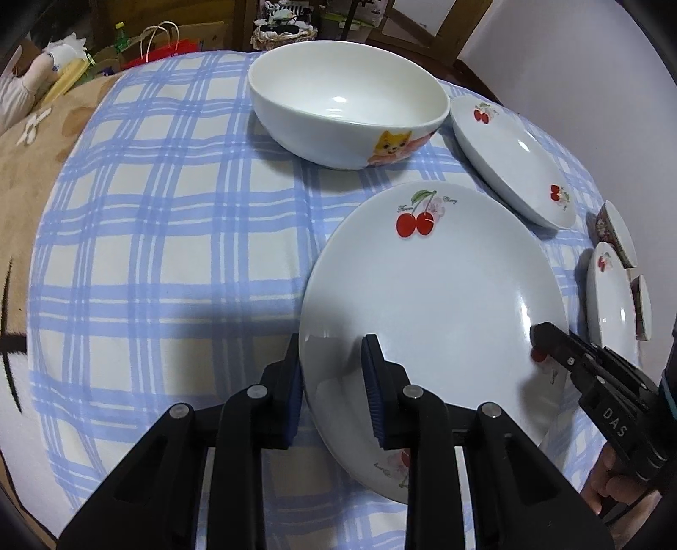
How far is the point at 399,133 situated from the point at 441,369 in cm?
13.1

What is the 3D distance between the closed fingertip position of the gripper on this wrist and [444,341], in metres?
0.066

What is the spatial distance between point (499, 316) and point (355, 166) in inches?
5.37

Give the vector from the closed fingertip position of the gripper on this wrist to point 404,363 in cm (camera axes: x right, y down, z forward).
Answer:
(3.8, 1.2, 0.1)

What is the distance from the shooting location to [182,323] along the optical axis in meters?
0.114

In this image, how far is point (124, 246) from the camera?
11.3 cm

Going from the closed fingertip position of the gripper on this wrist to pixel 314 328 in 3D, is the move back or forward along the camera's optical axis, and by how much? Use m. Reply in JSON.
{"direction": "back", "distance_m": 0.023}

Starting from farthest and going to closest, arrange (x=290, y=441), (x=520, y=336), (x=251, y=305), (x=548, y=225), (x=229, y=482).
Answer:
(x=548, y=225) > (x=520, y=336) > (x=251, y=305) > (x=290, y=441) > (x=229, y=482)

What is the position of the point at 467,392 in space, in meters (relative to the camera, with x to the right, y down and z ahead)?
(0.081, 0.072, 0.133)

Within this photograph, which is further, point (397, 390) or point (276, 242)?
point (276, 242)

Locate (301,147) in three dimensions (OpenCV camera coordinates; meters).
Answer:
(-0.019, -0.071, 0.132)

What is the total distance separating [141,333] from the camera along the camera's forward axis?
106mm

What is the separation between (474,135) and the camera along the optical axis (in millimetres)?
226

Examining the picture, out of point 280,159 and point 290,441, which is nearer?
point 290,441

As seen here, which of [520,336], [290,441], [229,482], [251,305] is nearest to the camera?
[229,482]

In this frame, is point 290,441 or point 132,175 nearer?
point 290,441

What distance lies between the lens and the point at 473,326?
147 mm

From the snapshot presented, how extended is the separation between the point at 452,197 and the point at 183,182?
0.172m

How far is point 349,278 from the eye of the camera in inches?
5.00

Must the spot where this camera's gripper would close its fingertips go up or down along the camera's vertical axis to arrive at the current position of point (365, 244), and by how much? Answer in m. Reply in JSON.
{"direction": "up", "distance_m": 0.051}

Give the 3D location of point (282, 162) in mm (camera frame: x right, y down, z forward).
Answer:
(-36, -75, 161)

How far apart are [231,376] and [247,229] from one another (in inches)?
3.11

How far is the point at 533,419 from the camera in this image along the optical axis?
0.120 metres

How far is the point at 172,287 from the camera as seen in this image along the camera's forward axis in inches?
4.63

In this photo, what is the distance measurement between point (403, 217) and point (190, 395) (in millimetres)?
150

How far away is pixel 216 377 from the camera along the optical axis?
111 mm

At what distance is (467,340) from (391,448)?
0.102 m
